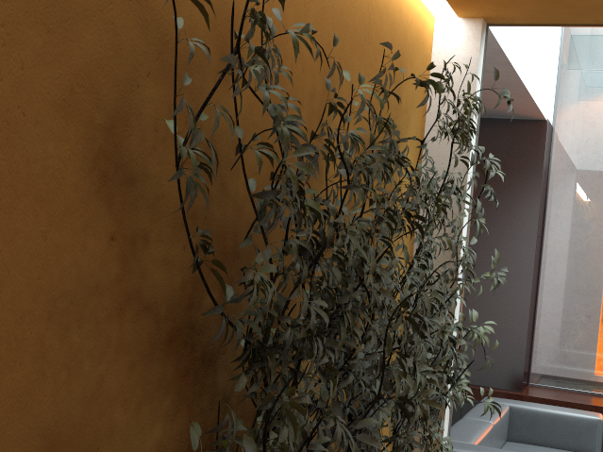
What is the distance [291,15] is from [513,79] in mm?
3369

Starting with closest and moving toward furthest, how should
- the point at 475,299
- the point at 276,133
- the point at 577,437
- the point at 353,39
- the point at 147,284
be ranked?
the point at 147,284 → the point at 276,133 → the point at 353,39 → the point at 577,437 → the point at 475,299

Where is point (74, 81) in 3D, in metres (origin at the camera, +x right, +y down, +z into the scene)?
(-0.46, -0.29, 1.74)

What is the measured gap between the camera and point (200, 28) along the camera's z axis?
7.18ft

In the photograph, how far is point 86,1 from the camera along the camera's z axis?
1.76m

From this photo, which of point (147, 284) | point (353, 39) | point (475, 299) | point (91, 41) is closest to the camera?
point (91, 41)

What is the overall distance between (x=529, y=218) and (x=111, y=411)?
5850 millimetres

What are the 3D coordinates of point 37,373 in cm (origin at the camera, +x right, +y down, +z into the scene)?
(-53, 30, 170)

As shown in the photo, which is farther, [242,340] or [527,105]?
[527,105]

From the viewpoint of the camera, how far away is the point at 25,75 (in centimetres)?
161

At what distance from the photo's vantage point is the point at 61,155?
5.66ft

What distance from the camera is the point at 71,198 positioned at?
1.76 meters

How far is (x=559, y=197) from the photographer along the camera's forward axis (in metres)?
7.62

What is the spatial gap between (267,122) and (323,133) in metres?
0.40

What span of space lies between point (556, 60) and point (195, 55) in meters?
6.02

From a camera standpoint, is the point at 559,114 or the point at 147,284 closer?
the point at 147,284

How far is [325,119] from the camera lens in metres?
3.04

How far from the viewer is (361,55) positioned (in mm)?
3359

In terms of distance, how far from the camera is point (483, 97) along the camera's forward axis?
255 inches

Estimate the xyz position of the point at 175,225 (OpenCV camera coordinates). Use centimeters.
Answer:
(-32, 0, 215)

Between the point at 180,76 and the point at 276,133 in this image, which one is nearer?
the point at 180,76

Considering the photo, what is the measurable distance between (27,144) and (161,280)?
0.58 m

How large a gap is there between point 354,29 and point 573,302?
5057mm
